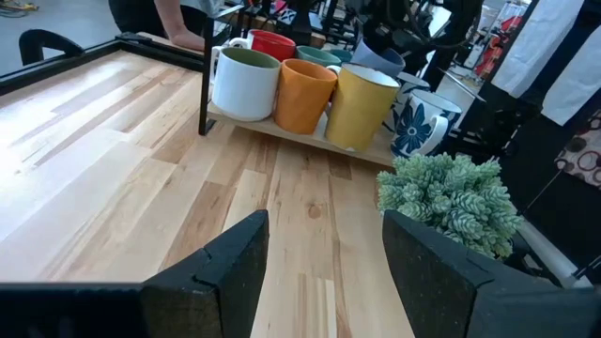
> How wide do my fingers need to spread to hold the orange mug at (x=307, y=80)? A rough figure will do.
Approximately 8 centimeters.
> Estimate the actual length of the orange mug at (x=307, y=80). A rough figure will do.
Approximately 12 centimeters.
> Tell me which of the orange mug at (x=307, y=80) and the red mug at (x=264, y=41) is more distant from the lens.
The red mug.
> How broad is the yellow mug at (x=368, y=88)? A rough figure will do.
Approximately 9 centimeters.
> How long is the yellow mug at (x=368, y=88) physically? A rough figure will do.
Approximately 14 centimeters.
